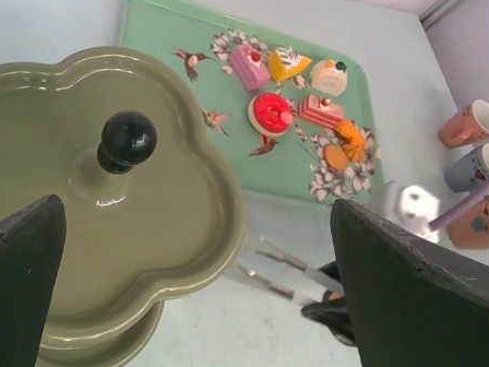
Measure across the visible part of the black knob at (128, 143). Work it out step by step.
Real span: about 2.8 cm
Edge pixels: (101, 136), (154, 150)
Span in the image = sqrt((154 - 101)^2 + (150 - 136)^2) = 55 px
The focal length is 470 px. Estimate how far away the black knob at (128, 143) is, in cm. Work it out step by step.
Distance from the camera = focal length * real span / span in the image = 470 * 2.8 / 55 = 23.9 cm
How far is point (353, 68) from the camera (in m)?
0.860
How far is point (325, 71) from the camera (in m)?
0.784
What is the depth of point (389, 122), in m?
0.848
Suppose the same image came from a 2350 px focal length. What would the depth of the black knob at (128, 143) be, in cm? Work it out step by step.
Distance from the camera = focal length * real span / span in the image = 2350 * 2.8 / 55 = 119.6 cm
